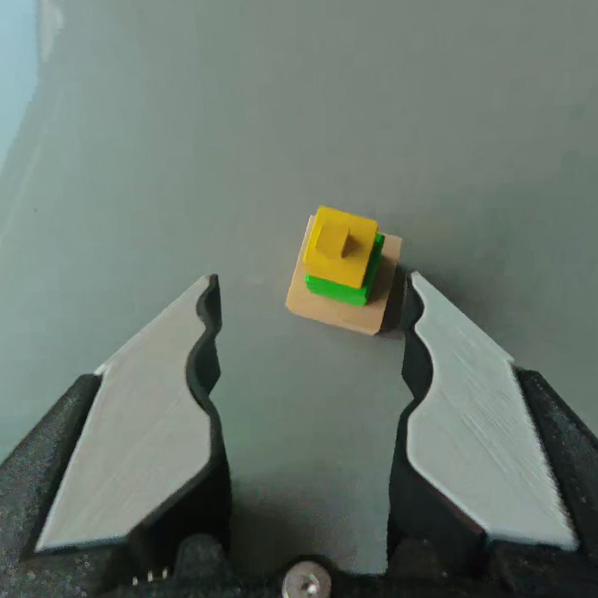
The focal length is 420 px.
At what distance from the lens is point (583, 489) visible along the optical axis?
64mm

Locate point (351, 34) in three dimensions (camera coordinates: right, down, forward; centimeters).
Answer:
(3.8, -17.7, 29.3)

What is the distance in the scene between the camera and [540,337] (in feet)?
0.822

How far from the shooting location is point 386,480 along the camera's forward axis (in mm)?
247

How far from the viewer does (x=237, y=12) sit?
0.304 meters

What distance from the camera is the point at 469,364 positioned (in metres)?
0.092

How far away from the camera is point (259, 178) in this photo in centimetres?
28.5

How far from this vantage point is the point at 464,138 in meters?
0.274

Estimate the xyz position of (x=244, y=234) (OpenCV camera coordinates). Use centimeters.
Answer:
(-3.4, -4.1, 28.1)

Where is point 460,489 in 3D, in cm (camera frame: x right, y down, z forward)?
(2.7, 3.1, 6.5)

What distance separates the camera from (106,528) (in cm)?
6.2

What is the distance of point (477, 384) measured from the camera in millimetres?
87
